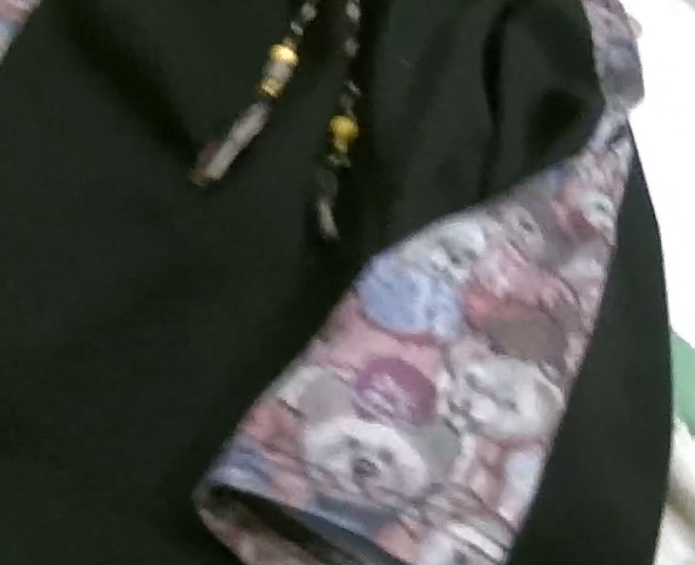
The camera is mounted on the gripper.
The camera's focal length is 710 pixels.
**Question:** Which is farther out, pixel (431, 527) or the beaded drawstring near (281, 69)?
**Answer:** beaded drawstring near (281, 69)

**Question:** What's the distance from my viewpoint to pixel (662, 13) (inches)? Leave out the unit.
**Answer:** 19.0

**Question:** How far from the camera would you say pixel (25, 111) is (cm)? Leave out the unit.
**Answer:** 30.6

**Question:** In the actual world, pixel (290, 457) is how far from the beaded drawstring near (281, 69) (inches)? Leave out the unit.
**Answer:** 8.4

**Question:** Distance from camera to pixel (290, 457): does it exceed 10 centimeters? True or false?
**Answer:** True

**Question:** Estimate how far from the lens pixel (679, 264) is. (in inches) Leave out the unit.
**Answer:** 13.3

